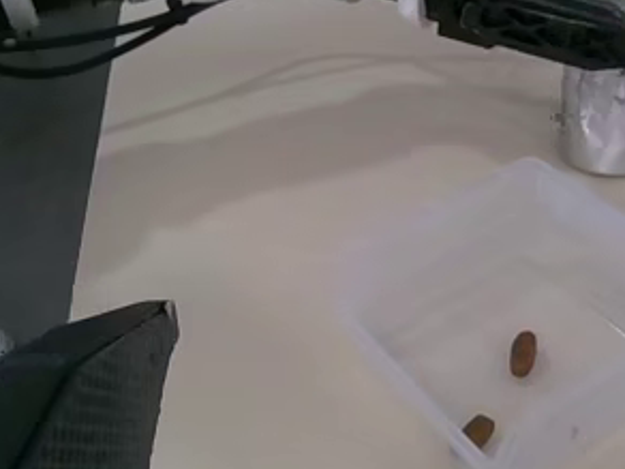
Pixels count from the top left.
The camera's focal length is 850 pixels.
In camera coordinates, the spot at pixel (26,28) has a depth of 370 mm.
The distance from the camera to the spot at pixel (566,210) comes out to 346 mm.
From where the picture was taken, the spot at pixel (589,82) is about 374 mm away.
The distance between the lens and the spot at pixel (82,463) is 75 mm.
